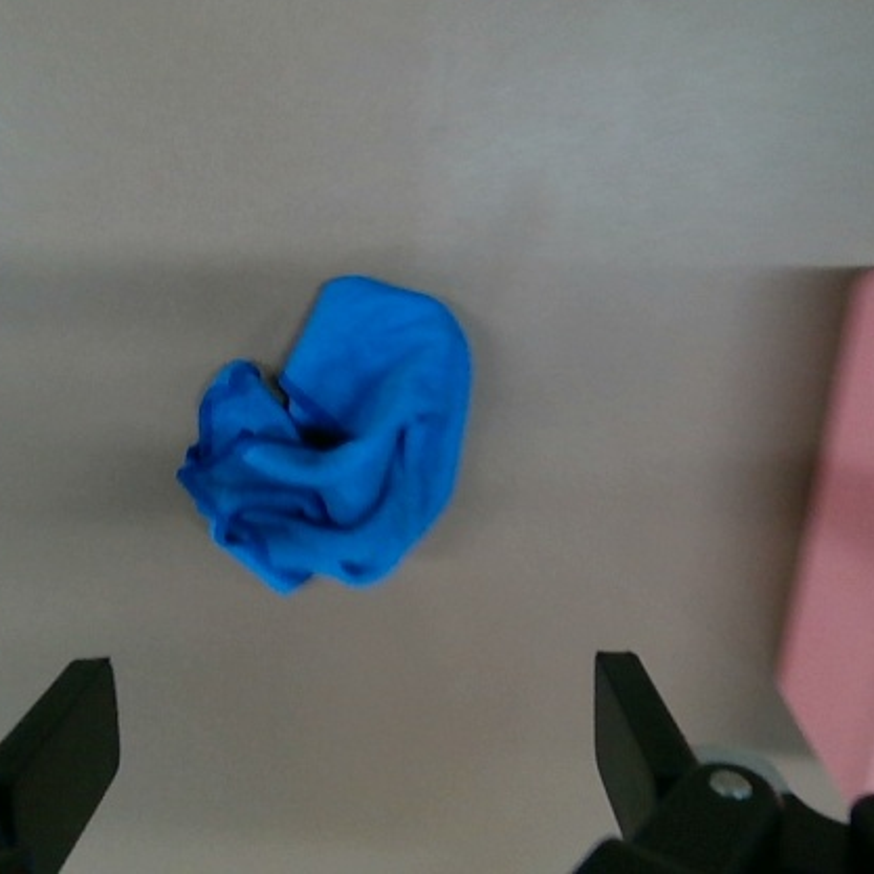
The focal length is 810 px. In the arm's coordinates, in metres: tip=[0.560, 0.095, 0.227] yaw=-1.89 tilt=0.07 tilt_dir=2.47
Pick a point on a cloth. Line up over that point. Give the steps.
Cloth: at (328, 481)
Spot straight below the gripper: (388, 446)
Offset right in the picture ≈ -0.024 m
Offset up in the picture ≈ -0.012 m
Picture right, in the arm's axes = (cos(yaw), sin(yaw)) = (cos(-1.89), sin(-1.89)) = (-0.314, -0.949)
Picture up, in the arm's axes = (-sin(yaw), cos(yaw)) = (0.949, -0.314)
Move = offset right × picture right + offset up × picture up = -0.024 × (-0.314, -0.949) + (-0.012) × (0.949, -0.314) = (-0.004, 0.027) m
Goal = tip + move = (0.560, 0.095) + (-0.004, 0.027) = (0.556, 0.122) m
Length of the move = √((-0.004)² + 0.027²) = 0.027 m
Lined up to begin with (within 0.02 m)? 0.027 ≥ 0.02, so no
